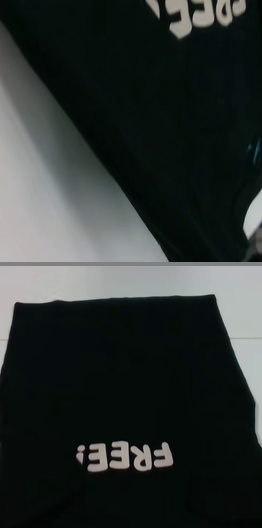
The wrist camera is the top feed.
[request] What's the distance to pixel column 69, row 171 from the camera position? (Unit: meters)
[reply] 0.20 meters
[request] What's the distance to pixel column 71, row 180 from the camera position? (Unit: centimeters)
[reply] 20 centimeters
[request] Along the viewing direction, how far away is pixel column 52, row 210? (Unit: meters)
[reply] 0.19 meters
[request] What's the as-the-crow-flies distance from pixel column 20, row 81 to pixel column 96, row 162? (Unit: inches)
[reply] 3 inches
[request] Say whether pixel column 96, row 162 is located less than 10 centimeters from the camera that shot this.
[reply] No
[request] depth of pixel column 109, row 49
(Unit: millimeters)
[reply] 213 millimeters
